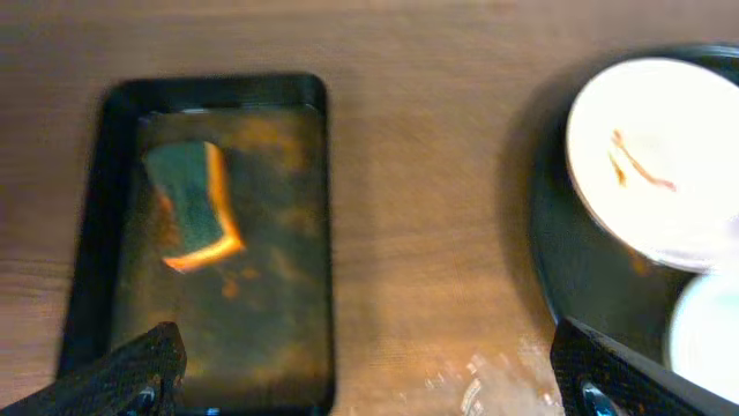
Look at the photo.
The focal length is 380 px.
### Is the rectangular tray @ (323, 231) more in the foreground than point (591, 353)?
Nope

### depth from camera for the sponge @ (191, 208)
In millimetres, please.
The sponge @ (191, 208) sits about 289 millimetres away.

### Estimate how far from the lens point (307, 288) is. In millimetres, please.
I'd say 300 millimetres.

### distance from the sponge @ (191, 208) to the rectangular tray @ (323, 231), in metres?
Estimated: 0.105 metres.

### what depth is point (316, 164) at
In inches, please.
Point (316, 164) sits about 13.0 inches away.

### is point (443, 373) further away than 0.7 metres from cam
Nope

